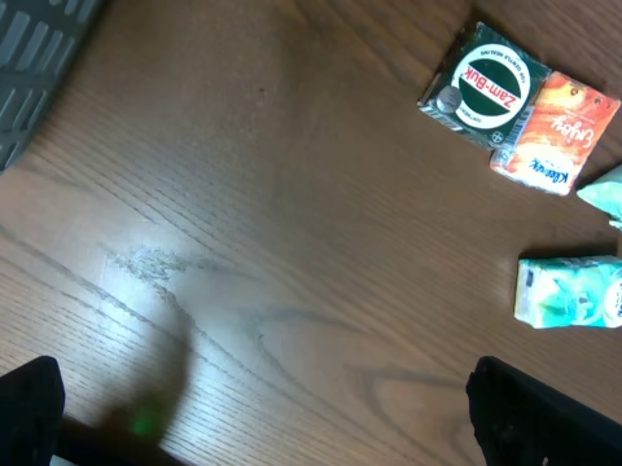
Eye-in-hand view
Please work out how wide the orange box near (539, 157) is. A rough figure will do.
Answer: 2 in
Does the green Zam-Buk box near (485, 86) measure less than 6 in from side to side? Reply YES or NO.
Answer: YES
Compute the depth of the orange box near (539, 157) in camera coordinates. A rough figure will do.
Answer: 12 in
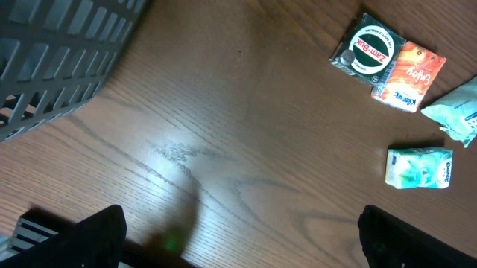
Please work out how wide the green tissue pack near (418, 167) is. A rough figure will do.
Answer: 2 in
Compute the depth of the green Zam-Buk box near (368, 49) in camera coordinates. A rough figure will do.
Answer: 11 in
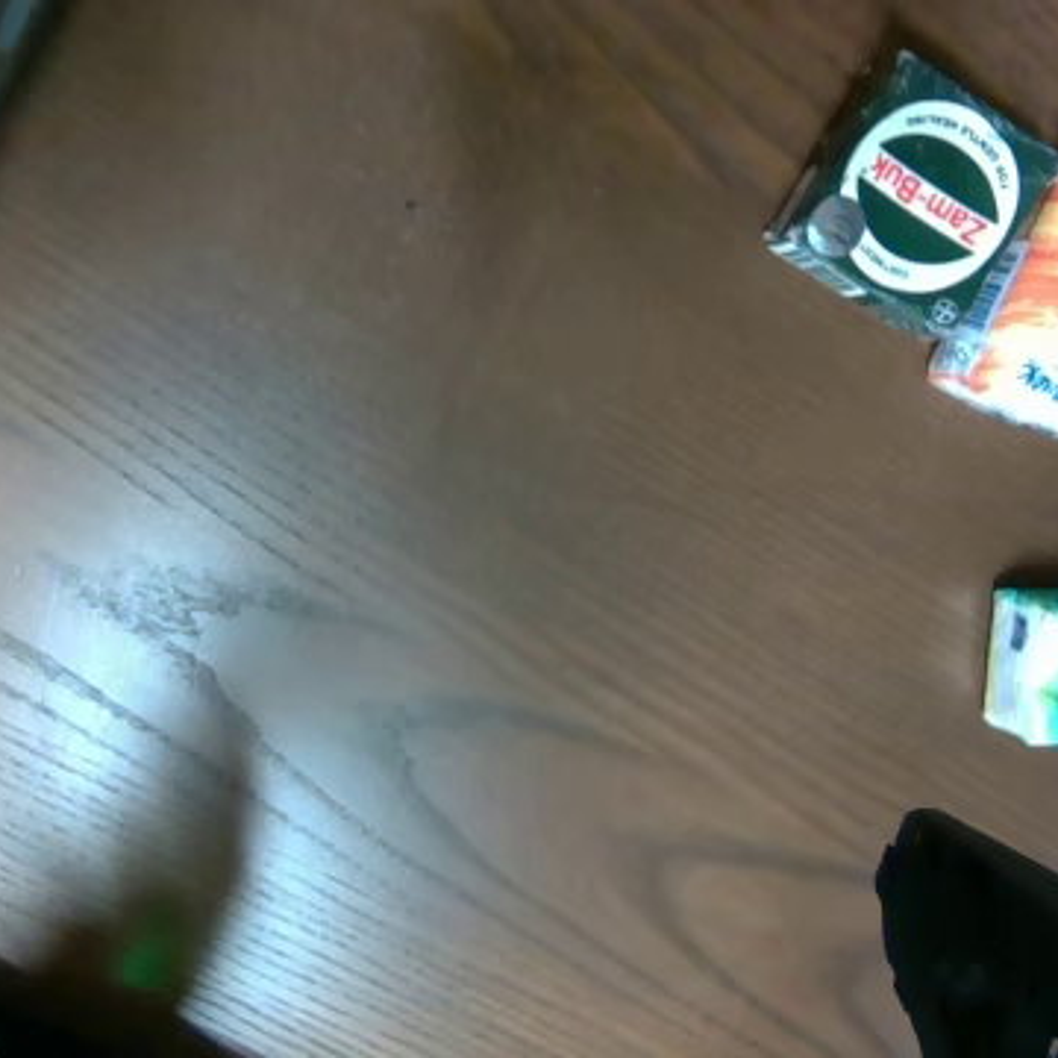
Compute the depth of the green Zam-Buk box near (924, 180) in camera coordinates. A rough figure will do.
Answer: 11 in
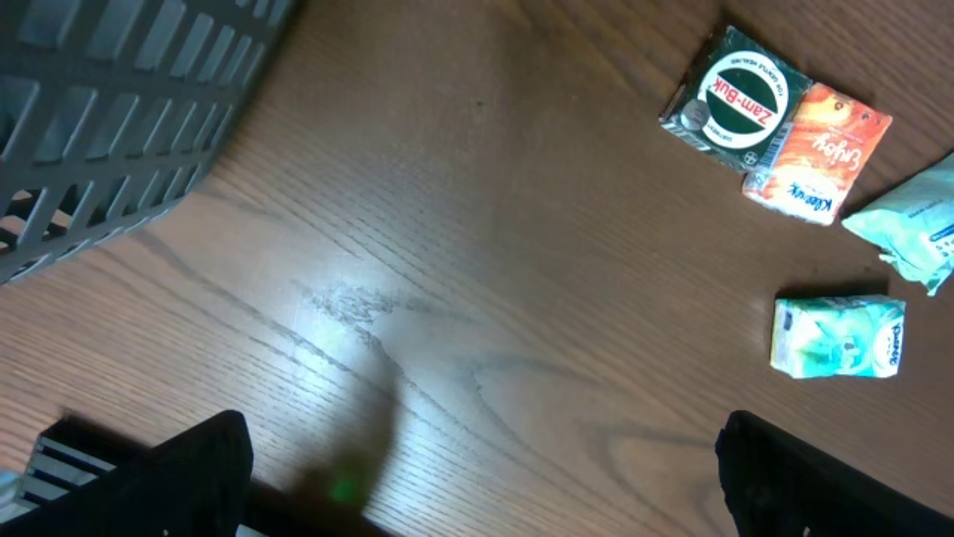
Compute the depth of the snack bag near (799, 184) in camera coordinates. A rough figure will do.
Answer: 12 in
